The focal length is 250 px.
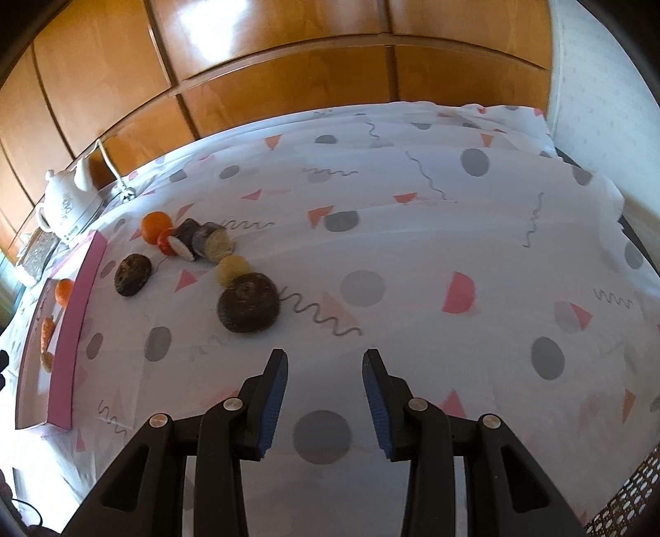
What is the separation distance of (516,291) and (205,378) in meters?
0.227

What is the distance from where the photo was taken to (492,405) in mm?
108

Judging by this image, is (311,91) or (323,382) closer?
(323,382)

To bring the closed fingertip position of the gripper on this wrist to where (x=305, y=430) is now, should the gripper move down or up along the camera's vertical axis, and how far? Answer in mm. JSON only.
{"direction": "down", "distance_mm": 40}

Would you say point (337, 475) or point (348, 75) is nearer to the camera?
point (337, 475)

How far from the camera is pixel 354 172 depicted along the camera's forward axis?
26.6cm

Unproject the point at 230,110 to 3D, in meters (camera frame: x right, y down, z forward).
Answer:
(-0.174, -0.332, 0.365)

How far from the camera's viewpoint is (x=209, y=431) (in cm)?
6.2

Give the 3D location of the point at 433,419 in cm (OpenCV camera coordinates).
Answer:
(3.4, 4.1, 6.7)

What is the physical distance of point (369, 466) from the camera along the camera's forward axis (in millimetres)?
104

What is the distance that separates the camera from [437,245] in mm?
183

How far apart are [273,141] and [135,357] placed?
0.305m

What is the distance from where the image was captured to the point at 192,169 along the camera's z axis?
1.045 ft

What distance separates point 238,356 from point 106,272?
0.844 ft

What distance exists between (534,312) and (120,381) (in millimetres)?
329

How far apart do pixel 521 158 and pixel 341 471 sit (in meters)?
0.307

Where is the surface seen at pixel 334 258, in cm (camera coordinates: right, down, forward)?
(0.8, -2.3, 19.3)

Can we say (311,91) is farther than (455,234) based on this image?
Yes

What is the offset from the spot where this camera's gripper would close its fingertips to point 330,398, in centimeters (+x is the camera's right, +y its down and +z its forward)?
(0.3, 2.4, 0.1)

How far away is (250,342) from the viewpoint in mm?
161

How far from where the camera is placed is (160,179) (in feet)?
1.244

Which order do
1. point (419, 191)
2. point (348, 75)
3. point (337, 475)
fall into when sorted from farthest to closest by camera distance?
point (348, 75), point (419, 191), point (337, 475)

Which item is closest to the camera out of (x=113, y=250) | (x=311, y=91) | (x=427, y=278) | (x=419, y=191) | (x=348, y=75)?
(x=427, y=278)

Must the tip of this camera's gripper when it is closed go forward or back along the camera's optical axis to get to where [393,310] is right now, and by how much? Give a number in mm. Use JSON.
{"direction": "forward", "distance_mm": 28}

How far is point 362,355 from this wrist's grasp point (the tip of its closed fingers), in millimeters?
25

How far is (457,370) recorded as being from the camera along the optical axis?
0.126 m

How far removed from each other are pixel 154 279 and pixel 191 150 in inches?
12.88
